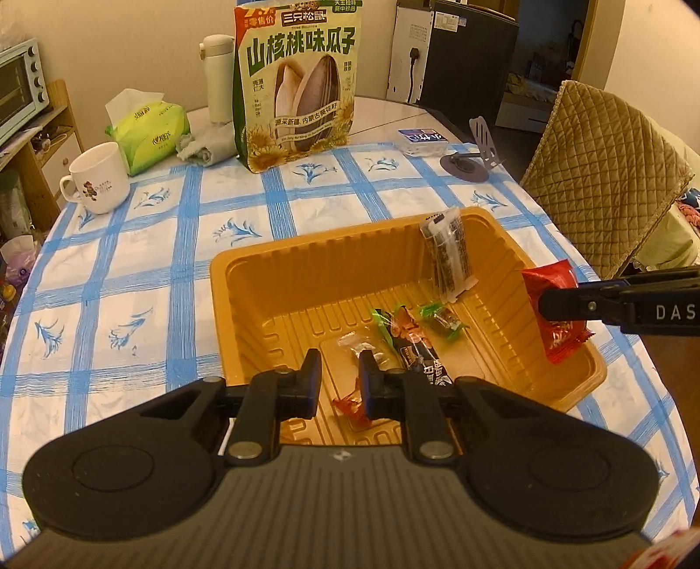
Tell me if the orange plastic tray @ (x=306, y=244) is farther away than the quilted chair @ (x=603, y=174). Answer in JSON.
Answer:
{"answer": false}
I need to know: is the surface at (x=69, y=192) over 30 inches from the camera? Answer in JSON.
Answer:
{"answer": false}
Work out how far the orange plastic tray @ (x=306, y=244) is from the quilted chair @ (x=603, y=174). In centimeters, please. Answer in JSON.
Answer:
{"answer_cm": 80.2}
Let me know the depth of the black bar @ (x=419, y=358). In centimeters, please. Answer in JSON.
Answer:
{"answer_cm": 24.6}
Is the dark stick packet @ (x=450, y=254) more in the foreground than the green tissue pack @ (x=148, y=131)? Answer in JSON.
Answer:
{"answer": true}
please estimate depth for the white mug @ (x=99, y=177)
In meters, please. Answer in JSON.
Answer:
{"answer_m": 0.339}
